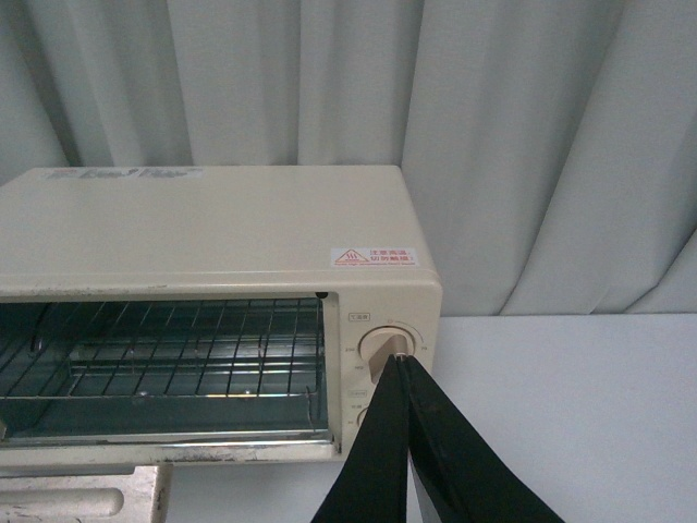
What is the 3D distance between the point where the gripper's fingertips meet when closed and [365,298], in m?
0.159

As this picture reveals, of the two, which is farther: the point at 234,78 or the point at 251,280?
the point at 234,78

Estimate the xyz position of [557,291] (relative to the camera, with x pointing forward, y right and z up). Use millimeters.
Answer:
(512, 246, -29)

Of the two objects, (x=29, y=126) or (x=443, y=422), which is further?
(x=29, y=126)

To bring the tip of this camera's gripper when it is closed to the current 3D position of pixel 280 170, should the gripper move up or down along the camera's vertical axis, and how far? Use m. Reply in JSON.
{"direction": "up", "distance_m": 0.113}

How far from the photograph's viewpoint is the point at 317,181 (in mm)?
385

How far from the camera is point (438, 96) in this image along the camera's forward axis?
1.228 ft

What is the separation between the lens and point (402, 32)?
36.2 centimetres

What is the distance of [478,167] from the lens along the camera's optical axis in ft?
1.386

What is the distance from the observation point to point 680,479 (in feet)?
1.222

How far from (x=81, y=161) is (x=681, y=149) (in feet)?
1.899

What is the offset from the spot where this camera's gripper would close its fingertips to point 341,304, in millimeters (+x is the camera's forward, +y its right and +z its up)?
(161, -13, 0)

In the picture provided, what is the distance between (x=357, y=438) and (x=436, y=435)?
0.043 feet

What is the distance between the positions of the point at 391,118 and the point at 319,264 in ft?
0.651

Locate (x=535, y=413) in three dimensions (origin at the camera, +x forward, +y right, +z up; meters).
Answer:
(0.430, 0.185, -0.147)

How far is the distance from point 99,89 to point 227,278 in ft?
0.770

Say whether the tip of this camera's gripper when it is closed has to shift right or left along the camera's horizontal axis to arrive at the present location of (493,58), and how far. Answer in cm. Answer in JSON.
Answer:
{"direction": "right", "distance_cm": 11.4}

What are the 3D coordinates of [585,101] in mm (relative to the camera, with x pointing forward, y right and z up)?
(385, 211, 148)

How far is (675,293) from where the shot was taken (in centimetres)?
52.2

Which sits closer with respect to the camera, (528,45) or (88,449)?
(88,449)

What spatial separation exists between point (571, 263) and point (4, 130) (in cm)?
57.7

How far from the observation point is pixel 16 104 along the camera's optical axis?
378mm

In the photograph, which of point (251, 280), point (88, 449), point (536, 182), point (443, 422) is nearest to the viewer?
point (443, 422)

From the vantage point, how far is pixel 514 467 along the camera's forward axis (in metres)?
0.381

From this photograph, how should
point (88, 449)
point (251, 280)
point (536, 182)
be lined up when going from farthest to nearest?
point (536, 182) → point (251, 280) → point (88, 449)

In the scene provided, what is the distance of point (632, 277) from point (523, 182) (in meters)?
0.194

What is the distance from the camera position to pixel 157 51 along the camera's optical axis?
36.8 cm
